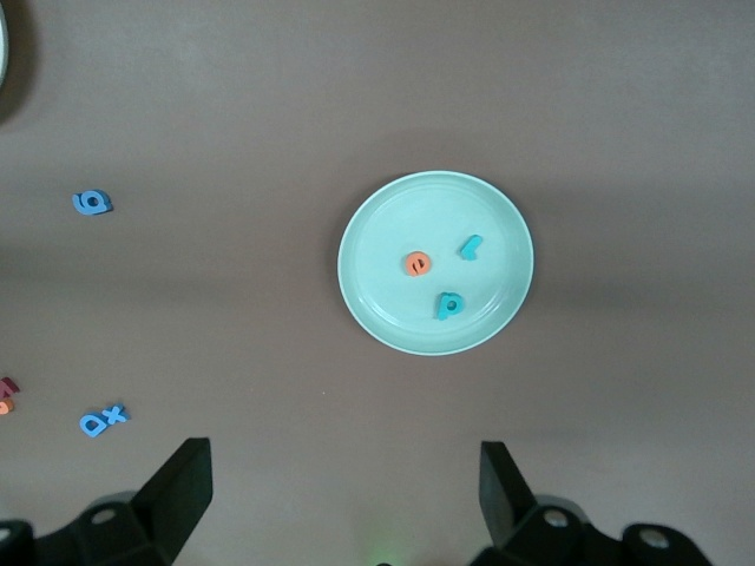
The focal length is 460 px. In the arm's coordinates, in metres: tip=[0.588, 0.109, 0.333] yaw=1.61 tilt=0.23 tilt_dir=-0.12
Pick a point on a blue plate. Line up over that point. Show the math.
Blue plate: at (431, 212)
Going straight down, the gripper lands at: (377, 236)
Gap right in the image ≈ 0.055 m
Gap up in the image ≈ 0.024 m
Image right, in the arm's axes = (cos(yaw), sin(yaw)) = (cos(1.61), sin(1.61)) = (-0.039, 0.999)
Image up, in the arm's axes = (-sin(yaw), cos(yaw)) = (-0.999, -0.039)
Move = gap right × image right + gap up × image up = 0.055 × (-0.039, 0.999) + 0.024 × (-0.999, -0.039) = (-0.026, 0.054) m
Target = tip + move = (0.588, 0.109) + (-0.026, 0.054) = (0.562, 0.163) m
Length of the move = √((-0.026)² + 0.054²) = 0.060 m
Already lined up (within 0.02 m)? 0.060 ≥ 0.02, so no
